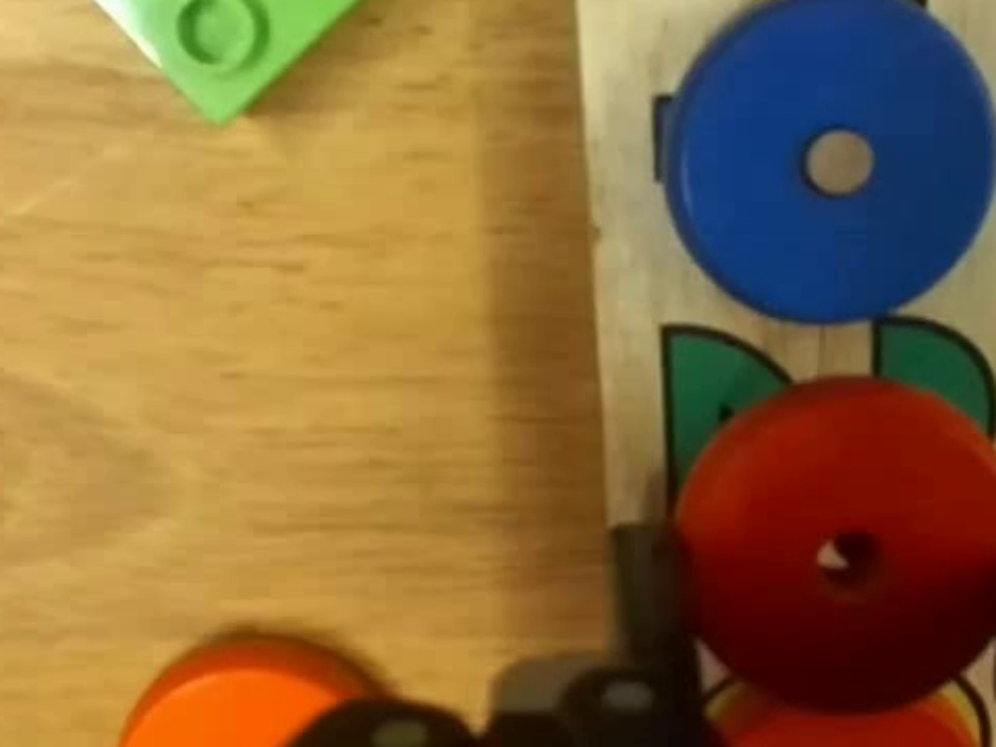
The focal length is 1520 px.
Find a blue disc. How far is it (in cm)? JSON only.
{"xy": [831, 61], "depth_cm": 17.1}
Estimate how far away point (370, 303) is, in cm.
19.5
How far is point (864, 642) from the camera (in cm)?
16.2
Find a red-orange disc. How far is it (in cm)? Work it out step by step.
Position in the image: (849, 503)
Opposite edges: (822, 380), (885, 706)
Apparent span = sqrt((885 - 822)^2 + (706 - 380)^2) = 332 px
Physical span ≈ 3.6 cm
Depth = focal length * physical span / apparent span = 1520 * 3.6 / 332 = 16.5 cm
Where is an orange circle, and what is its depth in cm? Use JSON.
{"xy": [241, 694], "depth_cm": 20.0}
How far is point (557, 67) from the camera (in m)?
0.188
